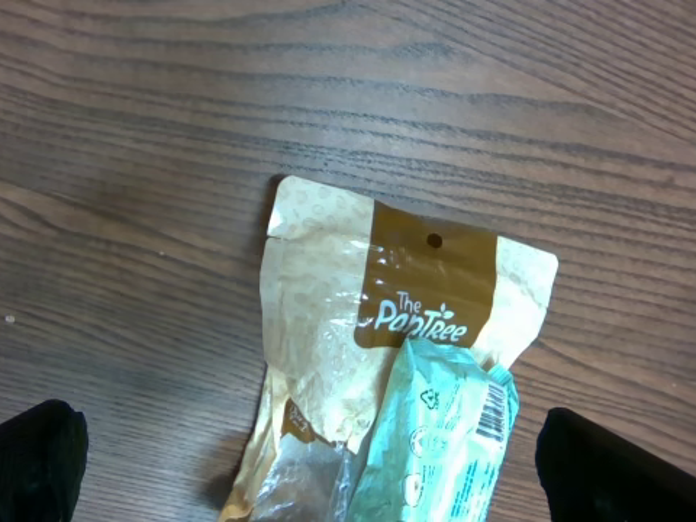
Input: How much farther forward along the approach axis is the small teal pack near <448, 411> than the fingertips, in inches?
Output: 3.2 inches
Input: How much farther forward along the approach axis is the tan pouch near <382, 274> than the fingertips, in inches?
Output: 4.2 inches
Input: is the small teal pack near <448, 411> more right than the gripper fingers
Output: yes
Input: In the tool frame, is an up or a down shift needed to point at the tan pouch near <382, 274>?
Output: down
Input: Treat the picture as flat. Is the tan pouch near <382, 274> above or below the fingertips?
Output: above
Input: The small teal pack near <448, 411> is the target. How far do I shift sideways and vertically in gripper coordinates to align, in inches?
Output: 2.4 inches right, then 2.9 inches down
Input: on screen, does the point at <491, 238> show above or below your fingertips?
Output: above
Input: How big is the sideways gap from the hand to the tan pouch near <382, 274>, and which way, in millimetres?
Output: 32 millimetres right
